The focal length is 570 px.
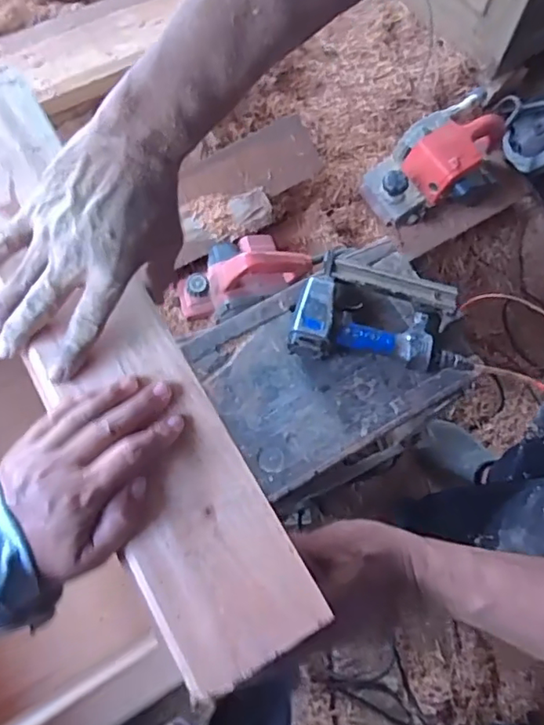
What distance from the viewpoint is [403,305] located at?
859 millimetres

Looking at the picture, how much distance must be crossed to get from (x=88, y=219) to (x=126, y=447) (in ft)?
0.454

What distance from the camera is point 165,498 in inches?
14.06

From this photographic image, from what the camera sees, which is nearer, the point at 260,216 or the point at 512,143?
the point at 260,216

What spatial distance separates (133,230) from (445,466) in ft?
3.449

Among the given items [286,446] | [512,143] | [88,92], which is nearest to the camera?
[286,446]

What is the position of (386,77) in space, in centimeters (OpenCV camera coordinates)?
(28.6, -71.3, 137.9)

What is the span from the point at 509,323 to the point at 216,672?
4.124 feet

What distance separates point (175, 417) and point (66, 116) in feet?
3.065

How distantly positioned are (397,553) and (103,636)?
0.471 metres

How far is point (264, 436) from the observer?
0.802 m

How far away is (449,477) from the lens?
1.224m

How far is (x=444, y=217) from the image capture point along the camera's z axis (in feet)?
4.097

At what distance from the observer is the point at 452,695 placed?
3.725 ft

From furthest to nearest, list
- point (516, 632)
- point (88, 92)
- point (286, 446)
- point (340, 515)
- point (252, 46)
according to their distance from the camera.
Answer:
1. point (340, 515)
2. point (88, 92)
3. point (286, 446)
4. point (516, 632)
5. point (252, 46)

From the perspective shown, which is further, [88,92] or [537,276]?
[537,276]

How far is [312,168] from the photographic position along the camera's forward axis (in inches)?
45.96

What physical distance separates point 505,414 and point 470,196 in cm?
50.0

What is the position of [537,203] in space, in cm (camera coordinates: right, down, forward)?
(65.7, -39.5, 138.5)

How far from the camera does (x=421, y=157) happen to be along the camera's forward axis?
113.0cm

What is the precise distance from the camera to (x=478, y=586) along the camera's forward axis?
14.47 inches

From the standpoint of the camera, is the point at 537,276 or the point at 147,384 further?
the point at 537,276

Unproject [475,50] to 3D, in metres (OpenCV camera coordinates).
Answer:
(0.500, -0.767, 1.352)
